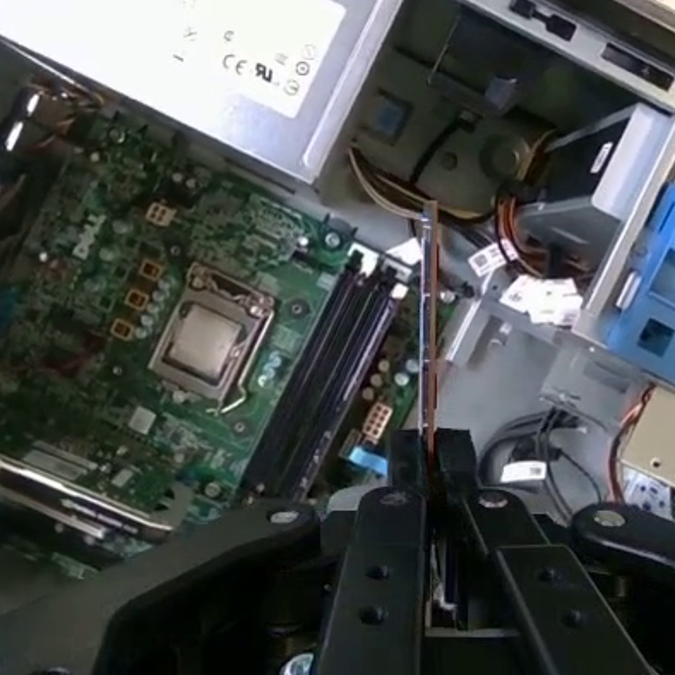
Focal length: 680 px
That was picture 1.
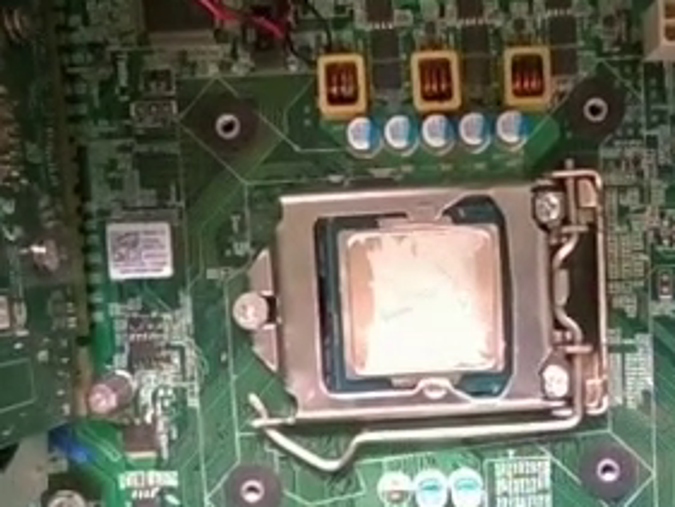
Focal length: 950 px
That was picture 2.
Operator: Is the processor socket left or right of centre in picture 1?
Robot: Left
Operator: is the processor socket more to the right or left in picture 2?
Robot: Right
